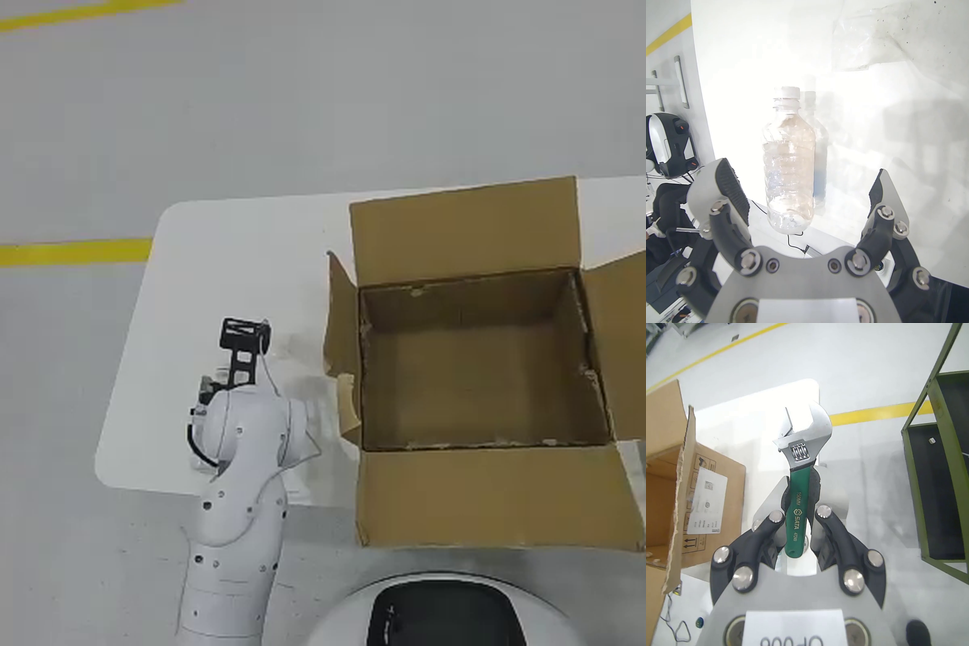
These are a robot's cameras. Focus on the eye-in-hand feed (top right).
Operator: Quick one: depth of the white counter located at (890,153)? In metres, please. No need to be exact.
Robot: 0.16 metres.
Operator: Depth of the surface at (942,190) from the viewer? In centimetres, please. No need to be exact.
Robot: 14 centimetres.
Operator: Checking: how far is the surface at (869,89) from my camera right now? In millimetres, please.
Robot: 147 millimetres.
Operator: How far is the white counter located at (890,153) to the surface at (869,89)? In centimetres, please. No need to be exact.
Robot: 7 centimetres.
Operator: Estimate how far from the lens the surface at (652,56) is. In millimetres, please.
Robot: 1462 millimetres.
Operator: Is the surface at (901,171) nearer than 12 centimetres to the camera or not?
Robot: No.
